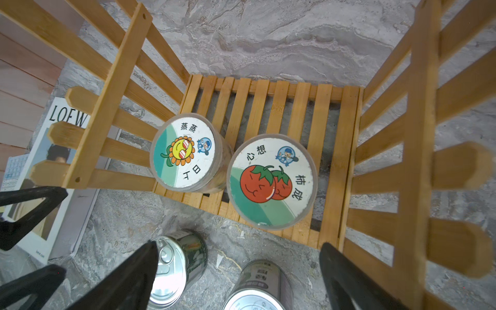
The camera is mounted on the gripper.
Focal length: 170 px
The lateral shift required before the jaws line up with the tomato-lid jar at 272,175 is 3.1 centimetres right.
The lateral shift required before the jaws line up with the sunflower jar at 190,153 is 5.3 centimetres left.
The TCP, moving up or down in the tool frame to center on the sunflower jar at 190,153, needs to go 0.3 centimetres up.
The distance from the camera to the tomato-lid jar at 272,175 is 16.0 centimetres.
